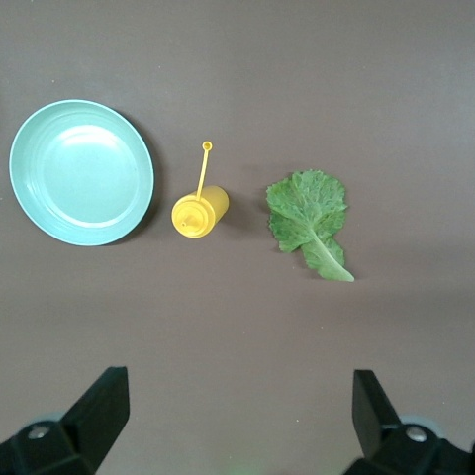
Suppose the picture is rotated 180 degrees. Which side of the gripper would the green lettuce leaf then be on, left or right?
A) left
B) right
A

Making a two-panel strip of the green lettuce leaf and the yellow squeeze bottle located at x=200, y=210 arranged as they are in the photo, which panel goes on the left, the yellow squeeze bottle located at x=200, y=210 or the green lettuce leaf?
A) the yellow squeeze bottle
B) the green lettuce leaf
A

